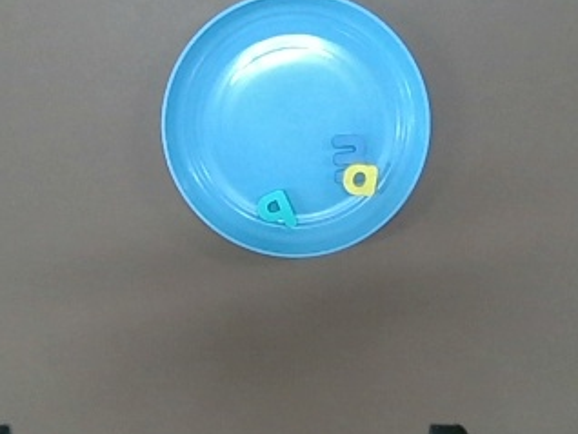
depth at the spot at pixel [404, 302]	56.9 cm
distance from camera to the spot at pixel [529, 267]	56.4 cm
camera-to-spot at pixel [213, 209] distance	53.5 cm
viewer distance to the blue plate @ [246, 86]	52.9 cm
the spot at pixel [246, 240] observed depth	53.6 cm
